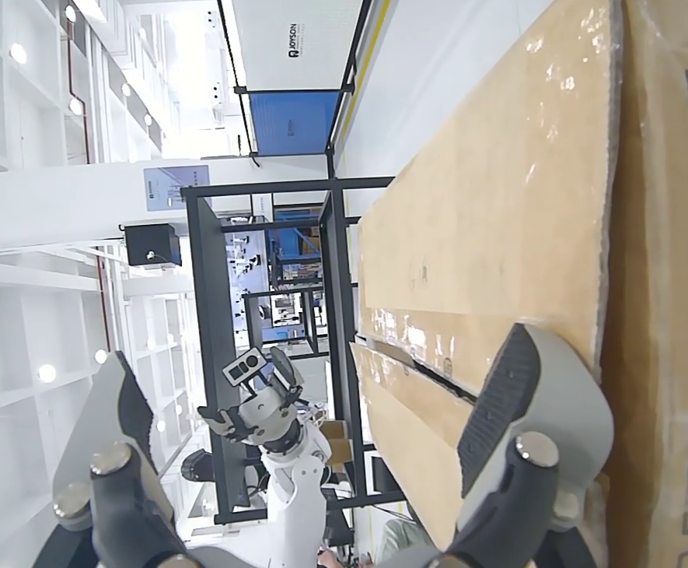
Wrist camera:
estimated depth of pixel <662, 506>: 8.0 cm
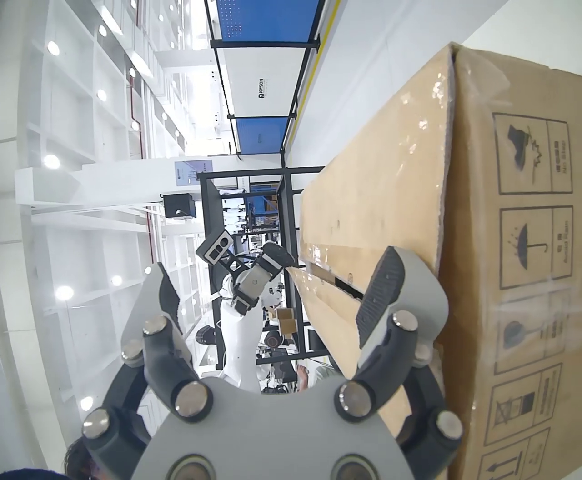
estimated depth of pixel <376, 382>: 6.2 cm
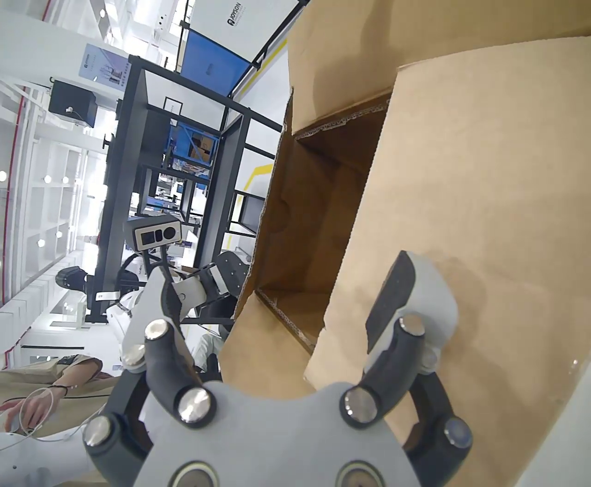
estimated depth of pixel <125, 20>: 349.2 cm
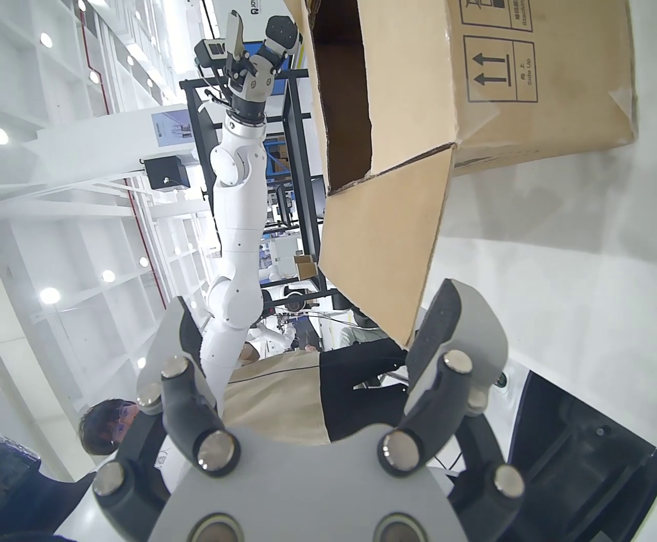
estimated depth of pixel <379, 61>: 18.1 cm
